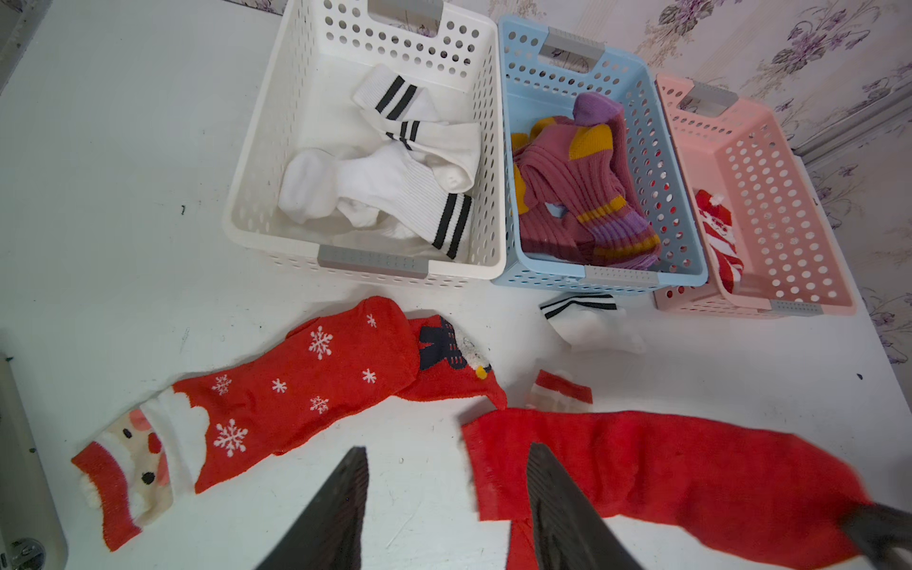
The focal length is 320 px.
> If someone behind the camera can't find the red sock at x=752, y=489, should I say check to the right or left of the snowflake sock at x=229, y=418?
Right.
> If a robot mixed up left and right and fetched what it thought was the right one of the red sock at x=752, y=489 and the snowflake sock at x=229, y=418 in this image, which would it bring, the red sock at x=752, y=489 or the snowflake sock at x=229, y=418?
The snowflake sock.
